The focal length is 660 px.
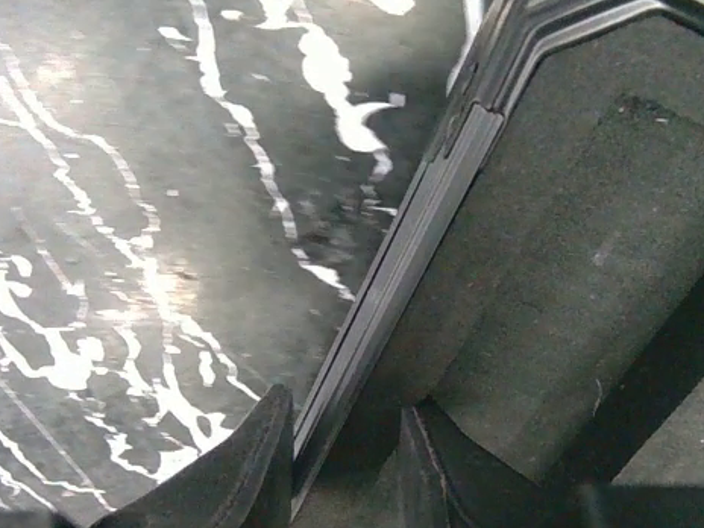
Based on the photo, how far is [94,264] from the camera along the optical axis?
0.18m

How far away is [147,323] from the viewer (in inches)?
7.41

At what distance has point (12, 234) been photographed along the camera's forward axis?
0.594 feet

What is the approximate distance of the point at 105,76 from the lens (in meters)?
0.16

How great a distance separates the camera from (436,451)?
98 mm

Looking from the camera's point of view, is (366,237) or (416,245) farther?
(366,237)

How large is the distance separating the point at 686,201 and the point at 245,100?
0.316 feet

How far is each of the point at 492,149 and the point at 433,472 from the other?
49mm

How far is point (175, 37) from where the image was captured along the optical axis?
0.15 metres

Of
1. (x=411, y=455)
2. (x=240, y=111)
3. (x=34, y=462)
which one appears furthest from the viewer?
(x=34, y=462)

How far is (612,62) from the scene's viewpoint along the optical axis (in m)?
0.09

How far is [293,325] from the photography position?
18.2 cm

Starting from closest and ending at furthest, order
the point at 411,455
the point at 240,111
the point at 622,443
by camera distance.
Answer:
the point at 411,455 → the point at 622,443 → the point at 240,111

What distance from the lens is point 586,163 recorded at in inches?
4.70

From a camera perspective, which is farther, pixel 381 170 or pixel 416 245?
pixel 381 170

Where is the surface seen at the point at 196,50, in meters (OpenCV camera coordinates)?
(-0.035, -0.048, 0.152)

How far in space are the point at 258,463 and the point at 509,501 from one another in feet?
0.12

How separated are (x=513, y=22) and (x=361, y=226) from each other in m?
0.08

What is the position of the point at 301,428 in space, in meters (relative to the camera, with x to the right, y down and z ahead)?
(-0.011, 0.036, 0.142)

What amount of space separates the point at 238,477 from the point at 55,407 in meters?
0.14

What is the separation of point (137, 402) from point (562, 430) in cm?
12.8

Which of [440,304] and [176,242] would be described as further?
[176,242]

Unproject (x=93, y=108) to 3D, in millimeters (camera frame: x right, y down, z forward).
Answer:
(-62, -37, 162)
